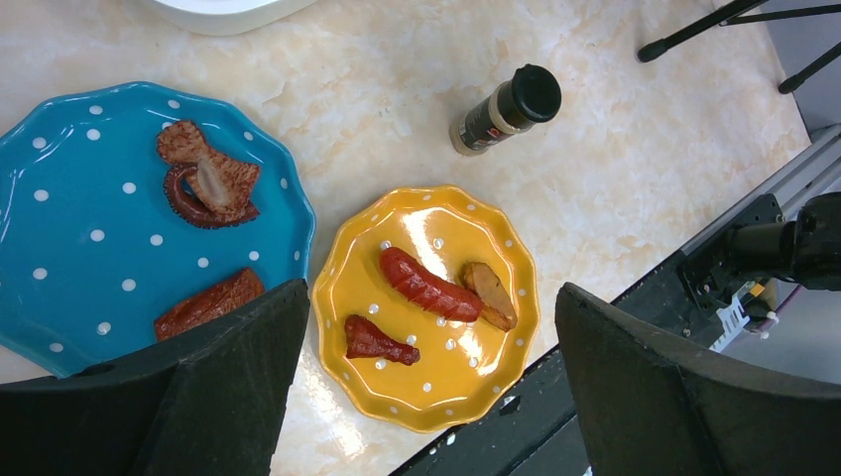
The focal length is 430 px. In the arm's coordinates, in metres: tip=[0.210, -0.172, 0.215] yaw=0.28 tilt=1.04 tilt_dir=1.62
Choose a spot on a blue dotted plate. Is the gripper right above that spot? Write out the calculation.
Blue dotted plate: pixel (103, 257)
Where the gripper would land: (336, 292)
Offset right in the image ≈ -0.151 m
Offset up in the image ≈ 0.023 m
Image right, in the arm's axes = (cos(yaw), sin(yaw)) = (cos(0.28), sin(0.28)) = (0.961, 0.276)
Image up, in the arm's axes = (-sin(yaw), cos(yaw)) = (-0.276, 0.961)
Move = offset right · image right + offset up · image up = -0.151 · (0.961, 0.276) + 0.023 · (-0.276, 0.961) = (-0.151, -0.020) m
Goal = tip + move = (0.210, -0.172) + (-0.151, -0.020) = (0.059, -0.192) m
Distance to move = √((-0.151)² + (-0.020)²) = 0.152 m
Lined up (within 0.02 m)? 0.152 ≥ 0.02, so no
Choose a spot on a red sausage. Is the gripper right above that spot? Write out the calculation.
Red sausage: pixel (436, 295)
Where the gripper would land: (336, 292)
Offset right in the image ≈ 0.072 m
Offset up in the image ≈ -0.002 m
Image right, in the arm's axes = (cos(yaw), sin(yaw)) = (cos(0.28), sin(0.28)) = (0.961, 0.276)
Image up, in the arm's axes = (-sin(yaw), cos(yaw)) = (-0.276, 0.961)
Move = offset right · image right + offset up · image up = 0.072 · (0.961, 0.276) + (-0.002) · (-0.276, 0.961) = (0.070, 0.018) m
Goal = tip + move = (0.210, -0.172) + (0.070, 0.018) = (0.280, -0.154) m
Distance to move = √(0.070² + 0.018²) = 0.072 m
Lined up (within 0.02 m)? 0.072 ≥ 0.02, so no
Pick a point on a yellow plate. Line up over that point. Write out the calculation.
Yellow plate: pixel (430, 396)
Where the gripper would land: (336, 292)
Offset right in the image ≈ 0.081 m
Offset up in the image ≈ -0.085 m
Image right, in the arm's axes = (cos(yaw), sin(yaw)) = (cos(0.28), sin(0.28)) = (0.961, 0.276)
Image up, in the arm's axes = (-sin(yaw), cos(yaw)) = (-0.276, 0.961)
Move = offset right · image right + offset up · image up = 0.081 · (0.961, 0.276) + (-0.085) · (-0.276, 0.961) = (0.101, -0.059) m
Goal = tip + move = (0.210, -0.172) + (0.101, -0.059) = (0.311, -0.231) m
Distance to move = √(0.101² + (-0.059)²) = 0.117 m
Lined up before the move (within 0.02 m)? 0.117 ≥ 0.02, so no
